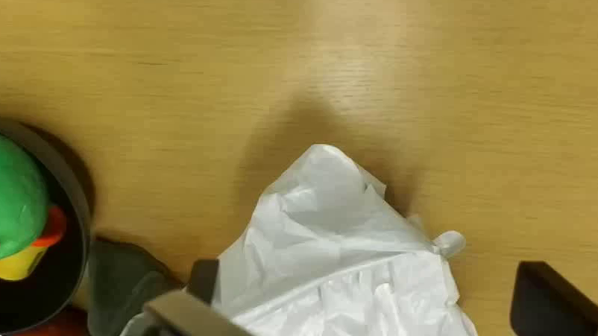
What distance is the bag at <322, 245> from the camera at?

Maybe 32.2 cm.

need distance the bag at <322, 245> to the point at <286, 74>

My estimate is 13.2 cm.

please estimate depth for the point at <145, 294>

Roughly 40.7 cm from the viewpoint.

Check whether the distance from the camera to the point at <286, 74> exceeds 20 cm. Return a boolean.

true

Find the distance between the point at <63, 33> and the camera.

Roughly 37.7 cm from the viewpoint.

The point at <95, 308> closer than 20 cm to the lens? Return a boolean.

false

